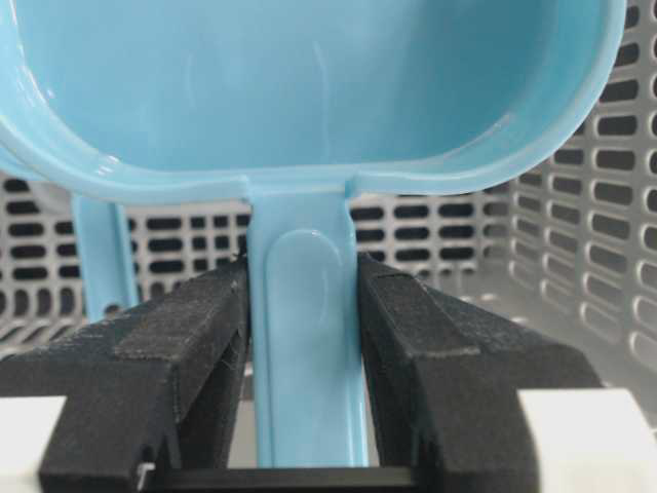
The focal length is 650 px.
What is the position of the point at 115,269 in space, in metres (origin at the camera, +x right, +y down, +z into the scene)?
(-0.101, 0.014, 0.326)

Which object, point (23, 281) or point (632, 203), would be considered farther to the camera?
point (23, 281)

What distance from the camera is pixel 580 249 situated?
0.324 metres

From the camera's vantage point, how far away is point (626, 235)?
0.290 metres

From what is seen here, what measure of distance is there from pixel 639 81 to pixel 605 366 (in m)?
0.132

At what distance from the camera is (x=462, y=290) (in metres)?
0.405

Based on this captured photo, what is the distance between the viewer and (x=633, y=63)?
280 mm

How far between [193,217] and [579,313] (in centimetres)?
22.5

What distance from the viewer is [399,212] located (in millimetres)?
407

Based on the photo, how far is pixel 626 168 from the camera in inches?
11.41

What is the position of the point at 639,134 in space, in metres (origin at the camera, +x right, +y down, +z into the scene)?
(0.138, -0.046, 0.277)

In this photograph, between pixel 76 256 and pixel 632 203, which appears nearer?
pixel 632 203

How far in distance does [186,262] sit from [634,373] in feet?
0.833

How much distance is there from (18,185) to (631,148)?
1.097ft

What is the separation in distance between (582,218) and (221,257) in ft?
0.681

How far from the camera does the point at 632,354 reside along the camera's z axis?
0.952 feet

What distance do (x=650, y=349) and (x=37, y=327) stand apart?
1.087ft

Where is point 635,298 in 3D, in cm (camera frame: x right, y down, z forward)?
(14.0, 2.5, 28.6)

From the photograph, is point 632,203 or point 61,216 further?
point 61,216

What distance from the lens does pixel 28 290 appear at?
0.397 meters

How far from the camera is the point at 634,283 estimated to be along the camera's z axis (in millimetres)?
286
